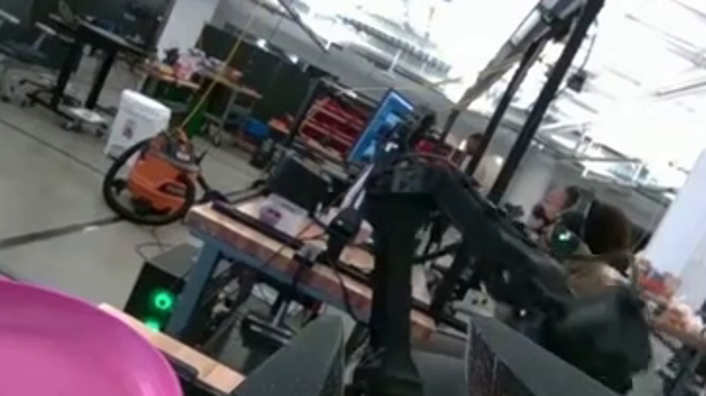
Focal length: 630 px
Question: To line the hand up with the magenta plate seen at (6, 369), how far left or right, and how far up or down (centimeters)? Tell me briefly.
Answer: Just 23.7 cm left and 16.3 cm down.

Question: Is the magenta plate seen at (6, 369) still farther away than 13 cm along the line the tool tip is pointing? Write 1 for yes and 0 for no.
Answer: 1

